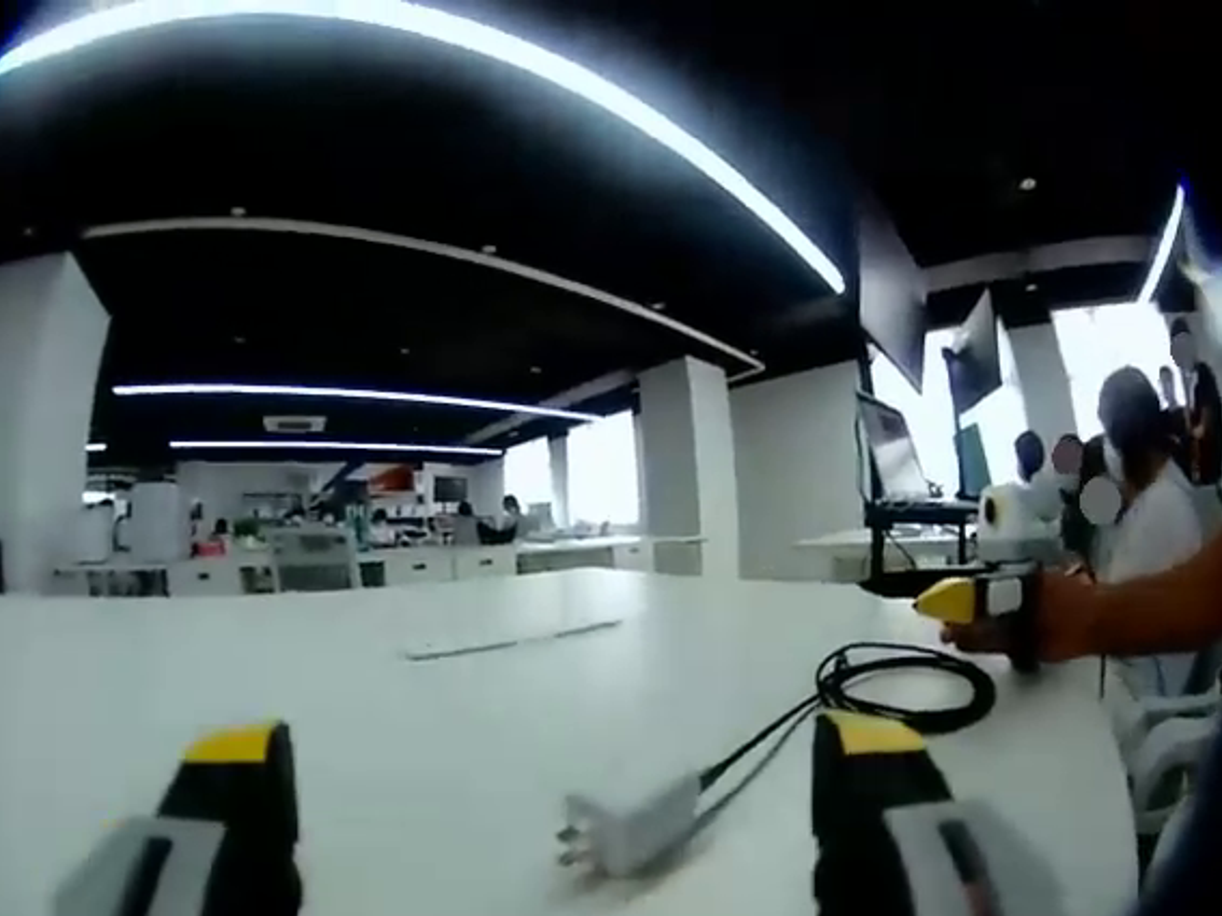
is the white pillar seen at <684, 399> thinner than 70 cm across No.
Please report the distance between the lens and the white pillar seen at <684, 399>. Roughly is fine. I'd estimate 178 in.
